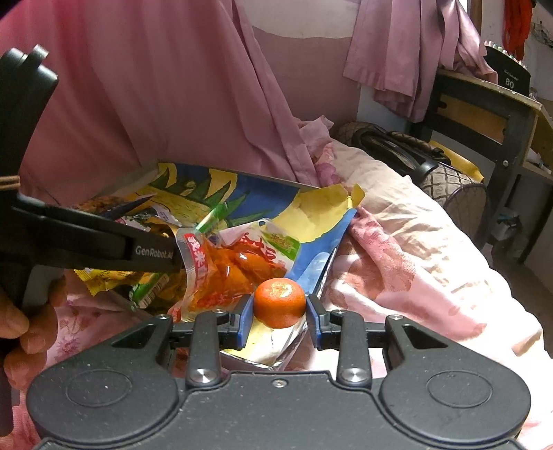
The point at [391, 277] has a depth from the camera of 233 mm.
The scene depth at the point at [463, 262] is 227 mm.
The distance of the point at [423, 254] from the point at [418, 249] is about 9 mm.
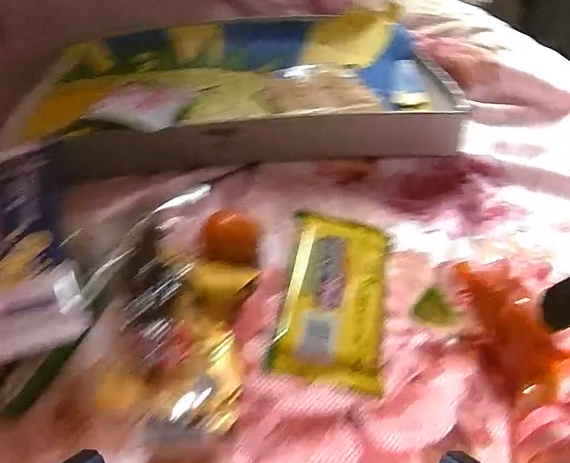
The point at [484, 160] has a depth from the camera of 388 mm.
The scene depth at the point at [102, 195] is 332 mm.
The distance of the point at [71, 110] from the point at [389, 4] is about 343 mm.
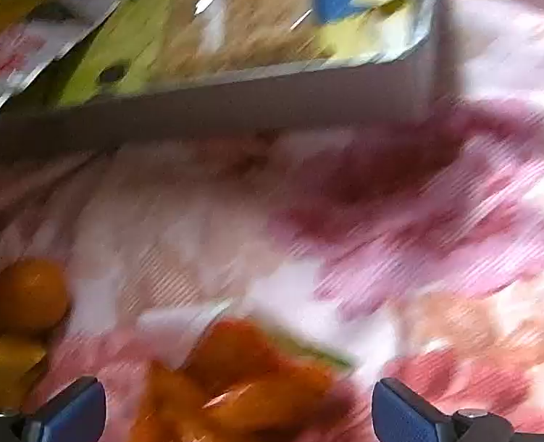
The point at [265, 180] has a depth from the camera of 229 mm.
The scene depth at the point at [306, 257] is 206 mm.
The distance of the point at [372, 187] from the point at [306, 257] is about 41 mm.
